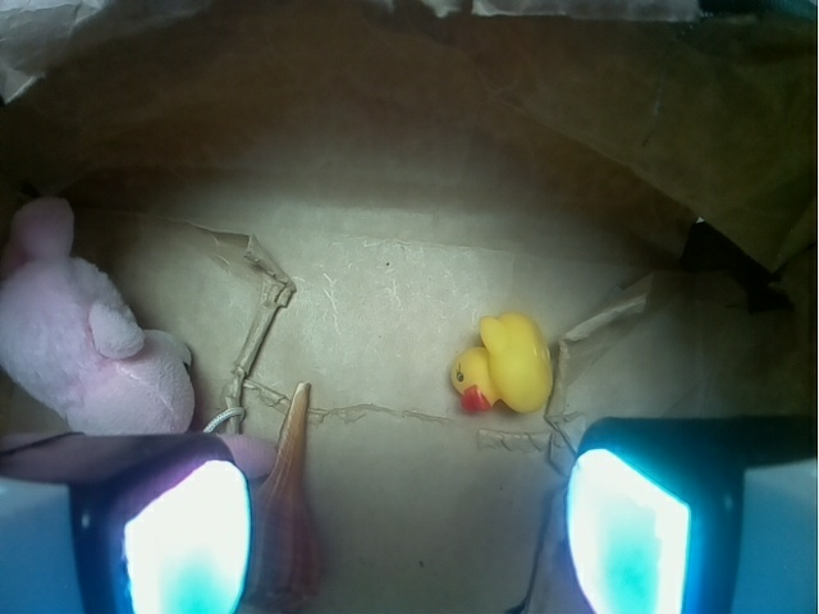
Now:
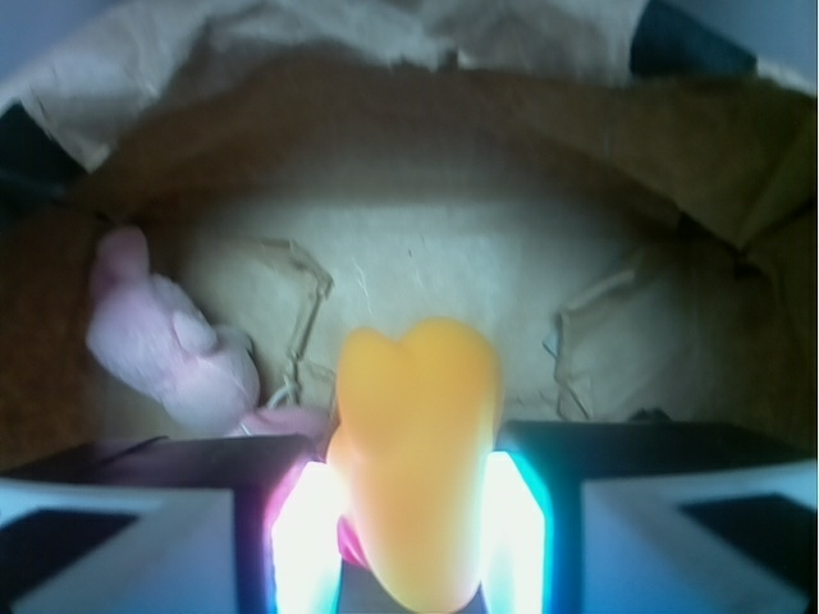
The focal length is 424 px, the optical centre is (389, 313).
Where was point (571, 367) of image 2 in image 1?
[565, 407]
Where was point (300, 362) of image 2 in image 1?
[247, 382]
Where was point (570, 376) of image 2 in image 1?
[563, 418]
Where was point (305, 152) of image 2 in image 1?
[276, 137]
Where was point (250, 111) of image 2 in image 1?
[216, 77]
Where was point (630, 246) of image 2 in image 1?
[630, 274]
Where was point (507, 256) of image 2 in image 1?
[497, 275]
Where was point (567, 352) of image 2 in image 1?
[562, 389]
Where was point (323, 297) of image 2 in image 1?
[282, 306]
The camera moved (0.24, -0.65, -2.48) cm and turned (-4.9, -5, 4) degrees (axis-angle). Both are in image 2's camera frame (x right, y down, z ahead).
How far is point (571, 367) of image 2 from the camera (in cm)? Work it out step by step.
In image 1: (565, 407)
Lens distortion: small
Corrected for the turn = (565, 407) rotated by (4.9, 5, -4) degrees = (612, 359)
Shift in x = 612 - 571 = 41 px
Pixels from centre = 612 - 389 = 223 px
Depth = (focal length × move right - pixels from centre × move ahead) / shift = (424 × 0.24 - 223 × (-2.48)) / 41 = (101.76 - (-553.04)) / 41 = 654.8 / 41 = 16.0 cm
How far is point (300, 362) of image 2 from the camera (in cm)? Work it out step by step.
In image 1: (247, 382)
Lens distortion: small
Corrected for the turn = (247, 382) rotated by (4.9, 5, -4) degrees = (292, 352)
Shift in y = 352 - 362 = -10 px
Pixels from centre = 352 - 313 = 39 px
Depth = (focal length × move down - pixels from centre × move ahead) / shift = (424 × (-0.65) - 39 × (-2.48)) / (-10) = (-275.6 - (-96.72)) / (-10) = -178.88 / (-10) = 17.9 cm
